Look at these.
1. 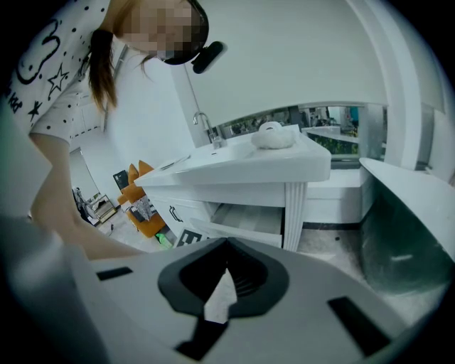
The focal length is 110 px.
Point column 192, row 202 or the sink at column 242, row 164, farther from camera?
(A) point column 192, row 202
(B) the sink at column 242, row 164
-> (A)
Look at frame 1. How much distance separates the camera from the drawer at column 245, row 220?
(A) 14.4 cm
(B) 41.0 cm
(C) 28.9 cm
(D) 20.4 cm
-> (B)
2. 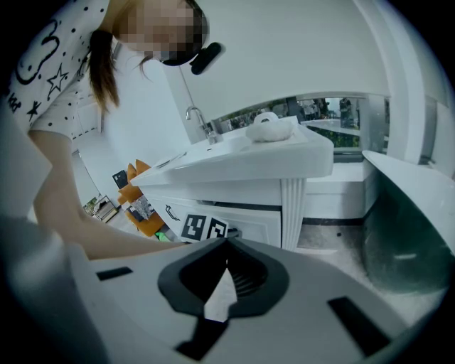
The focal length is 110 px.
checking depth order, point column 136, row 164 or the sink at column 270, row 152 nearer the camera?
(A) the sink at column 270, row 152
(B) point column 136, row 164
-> (A)
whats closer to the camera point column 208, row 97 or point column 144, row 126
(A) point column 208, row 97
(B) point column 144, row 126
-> (A)
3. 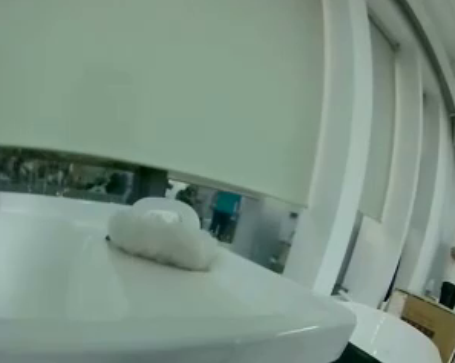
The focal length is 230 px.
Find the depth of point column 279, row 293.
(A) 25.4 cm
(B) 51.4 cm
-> (A)
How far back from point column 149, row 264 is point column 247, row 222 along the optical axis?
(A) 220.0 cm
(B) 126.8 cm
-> (B)
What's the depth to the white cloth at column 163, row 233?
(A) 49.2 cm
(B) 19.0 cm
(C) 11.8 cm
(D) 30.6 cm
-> (D)
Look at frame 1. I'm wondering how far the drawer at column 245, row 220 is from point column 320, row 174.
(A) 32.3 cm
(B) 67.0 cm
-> (A)
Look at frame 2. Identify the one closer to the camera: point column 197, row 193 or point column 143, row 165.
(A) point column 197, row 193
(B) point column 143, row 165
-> (A)
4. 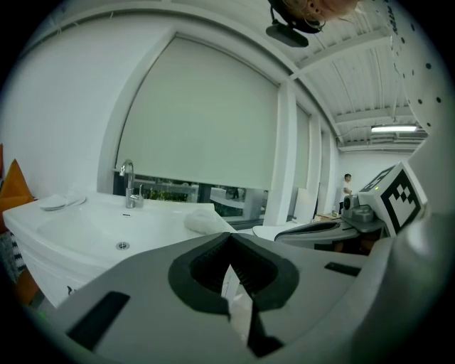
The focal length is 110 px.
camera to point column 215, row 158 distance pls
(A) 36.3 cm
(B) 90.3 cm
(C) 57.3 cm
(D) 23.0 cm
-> (B)
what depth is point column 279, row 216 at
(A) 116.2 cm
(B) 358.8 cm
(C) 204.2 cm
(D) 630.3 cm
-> (A)
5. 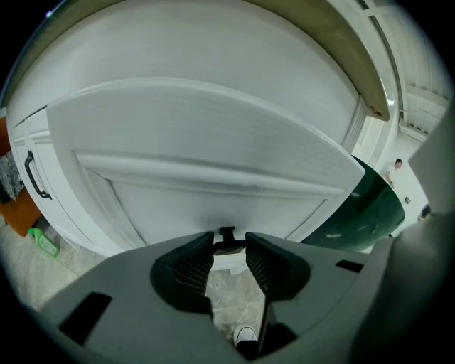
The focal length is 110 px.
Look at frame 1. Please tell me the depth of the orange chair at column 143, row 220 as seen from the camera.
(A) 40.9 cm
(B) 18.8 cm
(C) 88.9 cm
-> (C)
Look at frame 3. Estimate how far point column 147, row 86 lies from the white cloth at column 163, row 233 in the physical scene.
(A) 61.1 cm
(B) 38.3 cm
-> (A)
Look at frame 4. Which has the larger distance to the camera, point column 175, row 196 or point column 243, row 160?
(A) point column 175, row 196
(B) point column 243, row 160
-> (A)
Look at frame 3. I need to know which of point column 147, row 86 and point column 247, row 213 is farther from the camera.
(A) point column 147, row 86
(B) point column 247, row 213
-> (B)
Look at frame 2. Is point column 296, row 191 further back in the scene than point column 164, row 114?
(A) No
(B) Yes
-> (A)
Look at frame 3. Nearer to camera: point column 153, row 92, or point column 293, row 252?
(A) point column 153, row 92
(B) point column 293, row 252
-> (A)
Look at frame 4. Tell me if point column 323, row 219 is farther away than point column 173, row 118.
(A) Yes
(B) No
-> (A)
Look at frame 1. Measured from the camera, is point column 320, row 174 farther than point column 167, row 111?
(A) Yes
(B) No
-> (B)
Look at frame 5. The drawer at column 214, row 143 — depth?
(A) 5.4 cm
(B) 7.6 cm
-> (A)
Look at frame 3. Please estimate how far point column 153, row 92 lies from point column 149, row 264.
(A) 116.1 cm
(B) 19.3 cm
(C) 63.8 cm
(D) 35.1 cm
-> (C)
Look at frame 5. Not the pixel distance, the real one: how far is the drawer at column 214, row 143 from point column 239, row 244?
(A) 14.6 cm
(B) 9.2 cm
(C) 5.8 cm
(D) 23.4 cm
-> (B)
